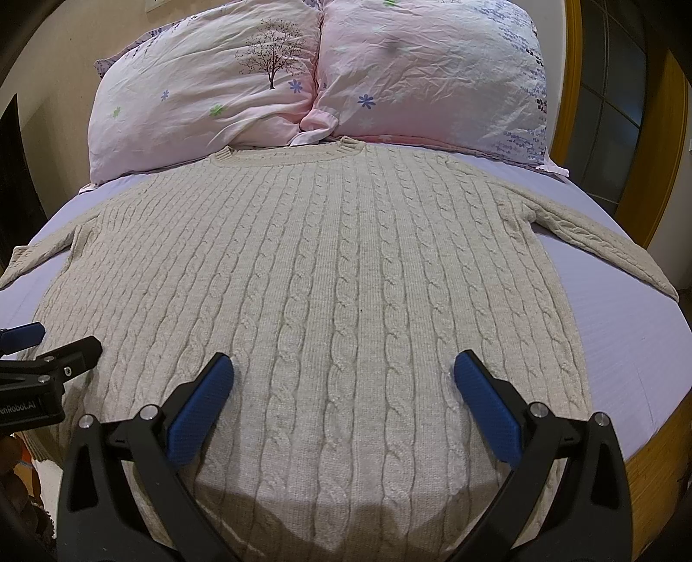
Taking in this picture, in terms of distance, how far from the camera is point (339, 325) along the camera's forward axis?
125 mm

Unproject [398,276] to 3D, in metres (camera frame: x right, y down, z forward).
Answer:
(0.030, -0.005, 0.147)

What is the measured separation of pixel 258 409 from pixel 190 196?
22.9cm

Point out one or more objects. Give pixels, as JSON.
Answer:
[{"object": "lavender bedsheet", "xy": [626, 346]}]

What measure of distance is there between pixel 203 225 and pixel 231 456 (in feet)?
0.56

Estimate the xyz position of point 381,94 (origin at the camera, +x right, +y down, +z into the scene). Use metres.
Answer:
(0.054, -0.276, 0.308)

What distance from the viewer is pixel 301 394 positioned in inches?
3.96

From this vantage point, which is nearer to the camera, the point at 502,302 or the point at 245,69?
the point at 502,302

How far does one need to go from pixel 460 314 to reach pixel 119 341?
0.625ft

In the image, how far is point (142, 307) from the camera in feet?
0.42

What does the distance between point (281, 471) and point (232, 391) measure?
0.04 m

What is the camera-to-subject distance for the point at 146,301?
5.16 inches

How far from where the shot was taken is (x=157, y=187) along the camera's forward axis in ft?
0.83

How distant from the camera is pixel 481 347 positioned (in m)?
0.11

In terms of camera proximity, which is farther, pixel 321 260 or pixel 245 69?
pixel 245 69

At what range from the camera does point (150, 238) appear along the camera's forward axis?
17.8 centimetres

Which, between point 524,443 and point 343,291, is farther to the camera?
point 343,291

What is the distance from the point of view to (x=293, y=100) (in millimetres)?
330
